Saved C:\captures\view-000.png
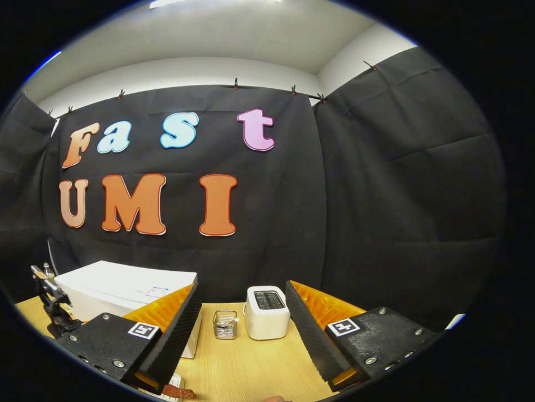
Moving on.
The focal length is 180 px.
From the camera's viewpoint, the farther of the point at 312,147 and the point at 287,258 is the point at 312,147.
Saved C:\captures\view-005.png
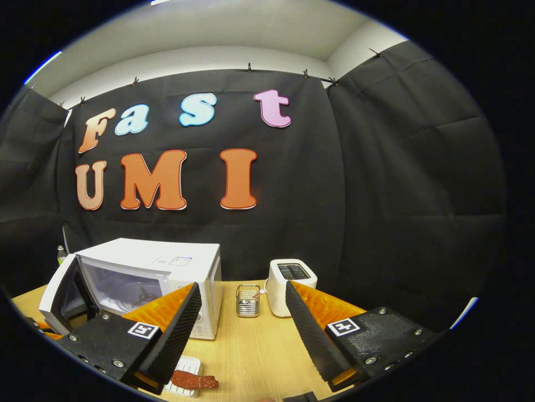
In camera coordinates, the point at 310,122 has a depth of 83 centimetres.
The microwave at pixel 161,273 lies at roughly 29 centimetres from the camera.
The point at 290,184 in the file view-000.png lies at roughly 82 centimetres from the camera.
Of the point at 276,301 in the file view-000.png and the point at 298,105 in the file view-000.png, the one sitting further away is the point at 298,105 in the file view-000.png.
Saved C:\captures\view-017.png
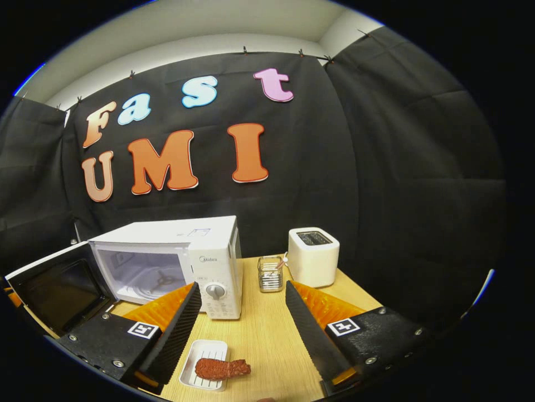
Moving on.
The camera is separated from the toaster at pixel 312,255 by 43 centimetres.
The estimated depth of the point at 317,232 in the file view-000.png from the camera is 82 centimetres.
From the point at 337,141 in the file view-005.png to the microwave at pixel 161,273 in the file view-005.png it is 96 centimetres.
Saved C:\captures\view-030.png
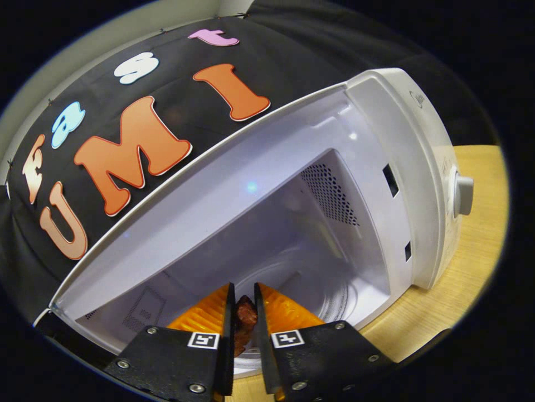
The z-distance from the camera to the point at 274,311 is 9 centimetres.
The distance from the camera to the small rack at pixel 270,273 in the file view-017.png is 48 centimetres.
